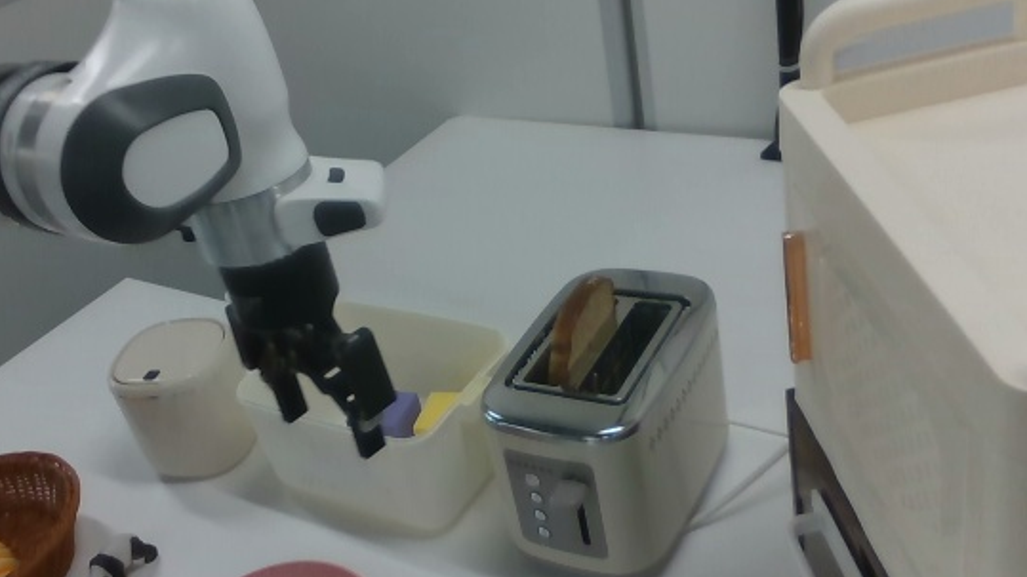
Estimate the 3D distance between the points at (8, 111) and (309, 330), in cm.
23.8
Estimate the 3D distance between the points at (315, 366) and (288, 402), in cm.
9.6
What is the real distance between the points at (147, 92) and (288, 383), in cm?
30.0
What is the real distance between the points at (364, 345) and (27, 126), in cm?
25.5
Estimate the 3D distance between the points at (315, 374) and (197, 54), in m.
0.238
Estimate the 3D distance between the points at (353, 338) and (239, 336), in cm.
13.0
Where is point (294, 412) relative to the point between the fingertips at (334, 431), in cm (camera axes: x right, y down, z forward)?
-3.3, -1.3, 2.6
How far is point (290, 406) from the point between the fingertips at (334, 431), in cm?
4.5
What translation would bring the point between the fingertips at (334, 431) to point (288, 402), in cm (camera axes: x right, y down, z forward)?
-3.6, -2.0, 2.0
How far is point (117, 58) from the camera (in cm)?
64.8
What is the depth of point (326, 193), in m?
0.731
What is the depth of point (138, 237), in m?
0.660
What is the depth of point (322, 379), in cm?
79.8
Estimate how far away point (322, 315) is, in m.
0.782
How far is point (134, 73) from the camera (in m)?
0.644
